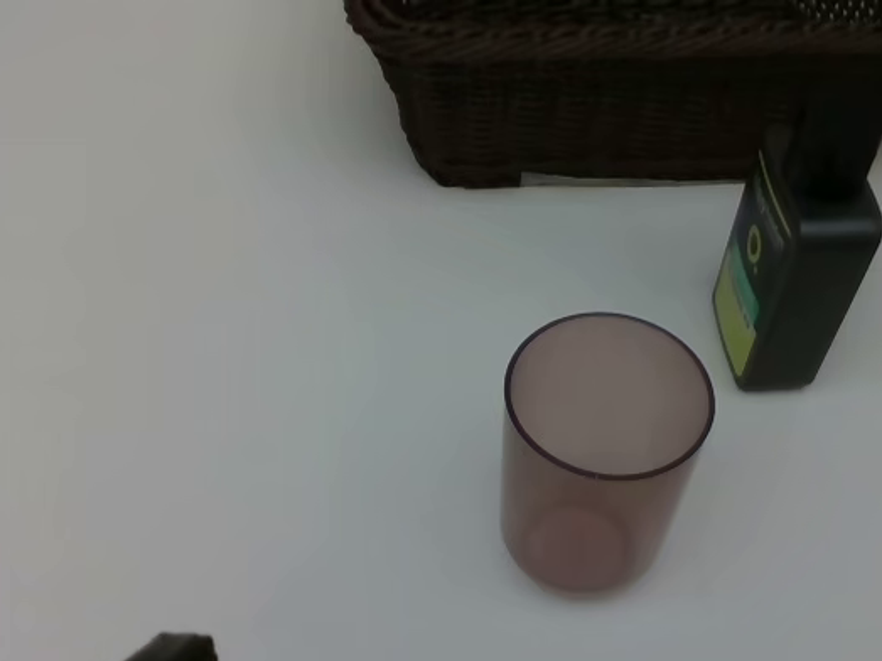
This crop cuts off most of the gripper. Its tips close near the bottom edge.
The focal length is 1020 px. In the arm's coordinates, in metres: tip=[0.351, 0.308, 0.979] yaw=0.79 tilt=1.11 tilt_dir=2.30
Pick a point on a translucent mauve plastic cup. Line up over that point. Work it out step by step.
Translucent mauve plastic cup: pixel (609, 395)
Where the gripper would land: below the picture
Offset right in the picture ≈ 0.048 m
Offset up in the picture ≈ 0.196 m
Picture right, in the arm's axes = (cos(yaw), sin(yaw)) = (cos(0.79), sin(0.79)) = (0.704, 0.710)
Picture up, in the arm's axes = (-sin(yaw), cos(yaw)) = (-0.710, 0.704)
Move = offset right · picture right + offset up · picture up = 0.048 · (0.704, 0.710) + 0.196 · (-0.710, 0.704) = (-0.105, 0.172) m
Goal = tip + move = (0.351, 0.308) + (-0.105, 0.172) = (0.246, 0.480) m
Length of the move = √((-0.105)² + 0.172²) = 0.202 m
Lined up already (within 0.02 m)? 0.202 ≥ 0.02, so no
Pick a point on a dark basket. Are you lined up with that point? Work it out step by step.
Dark basket: pixel (511, 88)
Where the gripper would land: below the picture
Offset right in the picture ≈ 0.012 m
Offset up in the picture ≈ 0.378 m
Picture right, in the arm's axes = (cos(yaw), sin(yaw)) = (cos(0.79), sin(0.79)) = (0.704, 0.710)
Picture up, in the arm's axes = (-sin(yaw), cos(yaw)) = (-0.710, 0.704)
Move = offset right · picture right + offset up · picture up = 0.012 · (0.704, 0.710) + 0.378 · (-0.710, 0.704) = (-0.260, 0.275) m
Goal = tip + move = (0.351, 0.308) + (-0.260, 0.275) = (0.091, 0.583) m
Length of the move = √((-0.260)² + 0.275²) = 0.378 m
Lined up (within 0.02 m)? 0.378 ≥ 0.02, so no
